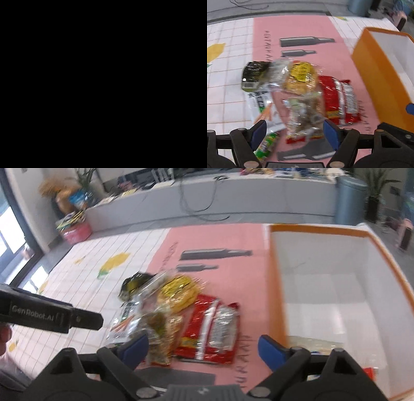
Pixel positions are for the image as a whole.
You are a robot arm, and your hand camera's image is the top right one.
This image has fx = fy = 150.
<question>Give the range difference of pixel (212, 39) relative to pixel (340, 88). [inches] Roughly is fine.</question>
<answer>around 3 inches</answer>
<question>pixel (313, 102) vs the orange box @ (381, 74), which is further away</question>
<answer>the orange box @ (381, 74)</answer>
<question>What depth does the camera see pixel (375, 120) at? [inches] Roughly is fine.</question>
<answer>around 13 inches</answer>
